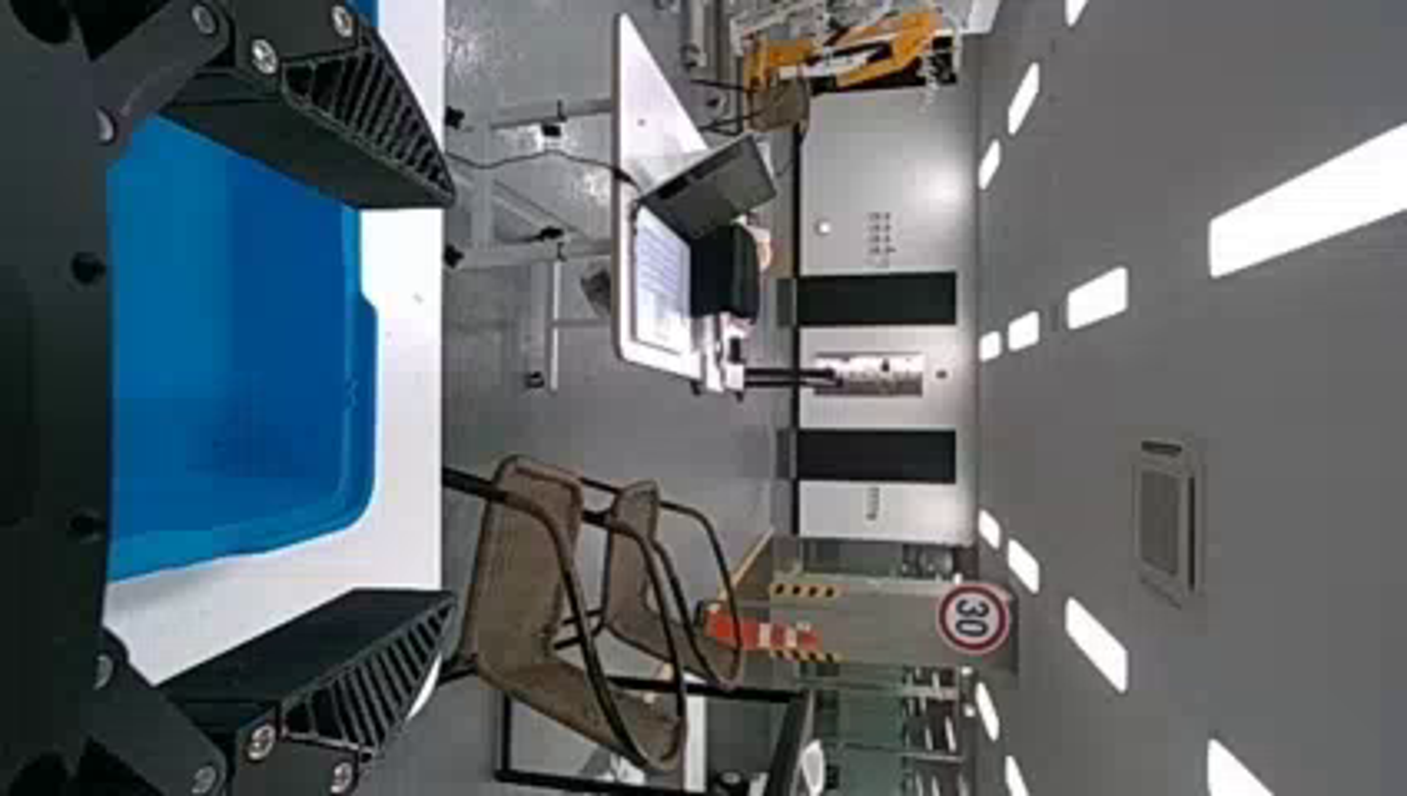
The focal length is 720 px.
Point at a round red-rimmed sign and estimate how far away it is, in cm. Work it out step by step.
Location: (973, 611)
Endpoints: (940, 620), (1010, 620)
Span in pixels = 1010 - 940 = 70 px
Physical span ≈ 44.0 cm
Distance = focal length × physical span / span in pixels = 720 × 44.0 / 70 = 452.6 cm
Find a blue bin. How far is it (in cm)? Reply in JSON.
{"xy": [247, 316], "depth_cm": 39.0}
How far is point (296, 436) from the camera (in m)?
0.384
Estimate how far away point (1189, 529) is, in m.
3.610
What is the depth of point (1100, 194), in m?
4.991
